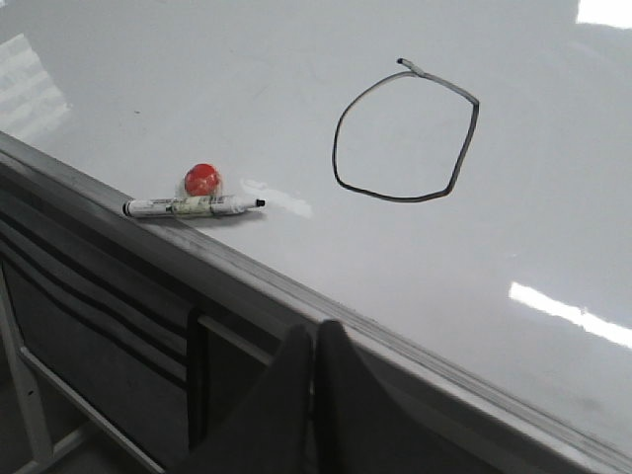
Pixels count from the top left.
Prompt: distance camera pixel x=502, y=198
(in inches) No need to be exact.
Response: 12 inches.

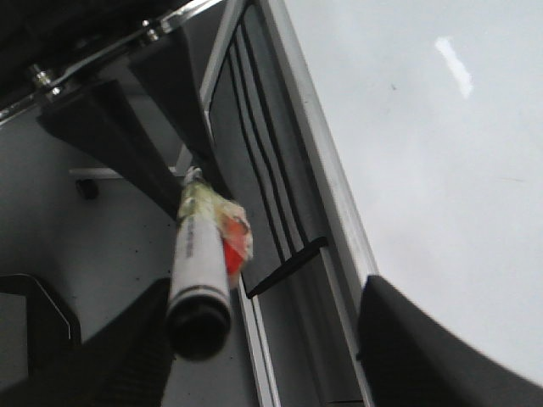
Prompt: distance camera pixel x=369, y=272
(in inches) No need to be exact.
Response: 14 inches.

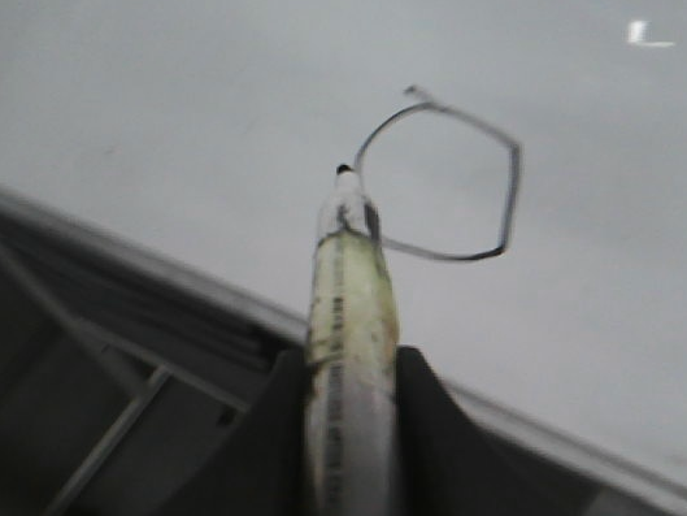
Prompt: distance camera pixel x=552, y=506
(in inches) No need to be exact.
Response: 3 inches.

